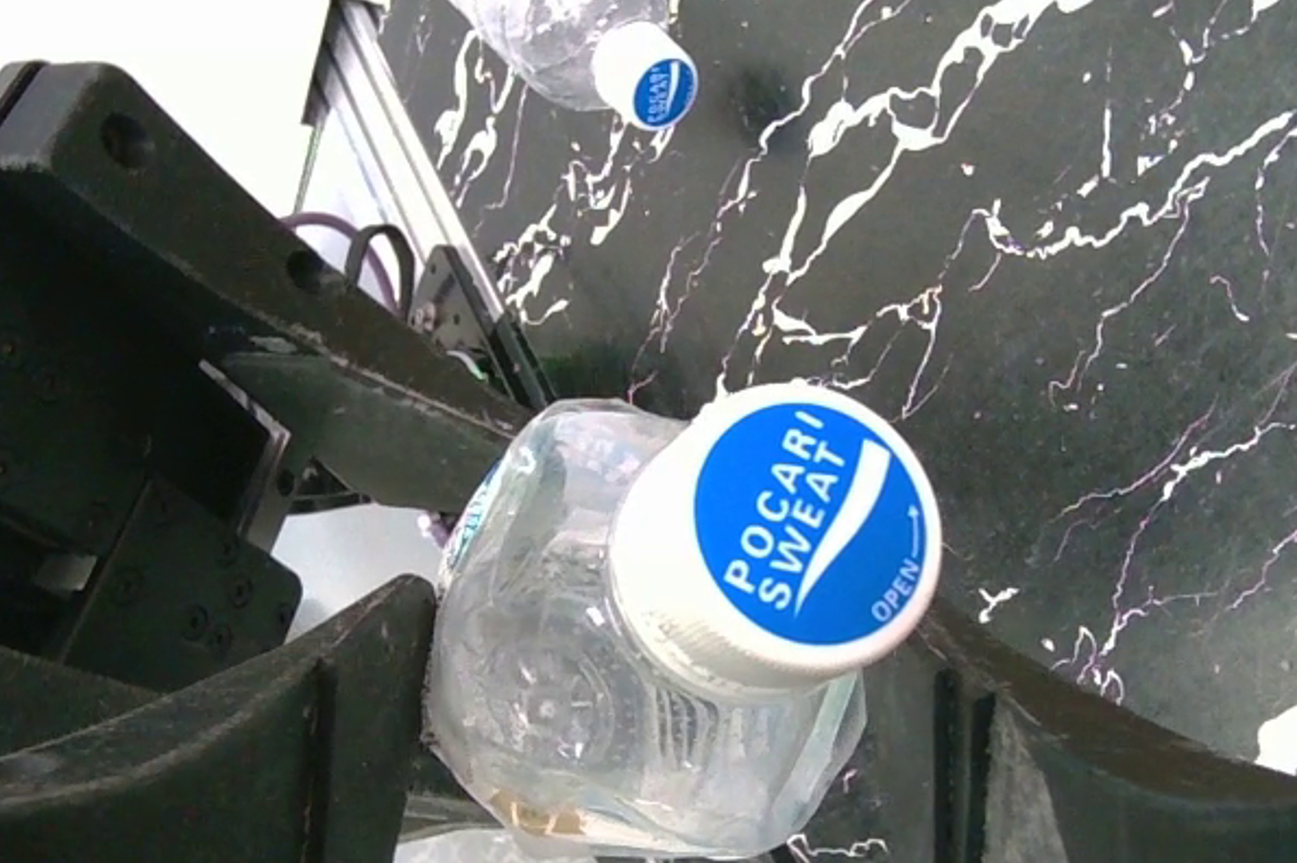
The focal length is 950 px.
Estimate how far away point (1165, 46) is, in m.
0.229
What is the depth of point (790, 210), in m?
0.326
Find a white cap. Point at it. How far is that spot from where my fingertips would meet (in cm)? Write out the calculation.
Where the fingertips would meet: pixel (650, 594), depth ≈ 14.9 cm
White cap: pixel (774, 528), depth ≈ 9.0 cm
Forward = object depth - fingertip depth = 9.0 - 14.9 = -5.9 cm
Right of the fingertips ≈ 1.5 cm
Down from the fingertips ≈ -1.3 cm
Straight-line distance = √(forward² + right² + down²) = √((-5.9)² + 1.5² + (-1.3)²) = 6.2 cm
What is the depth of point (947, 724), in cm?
9.8
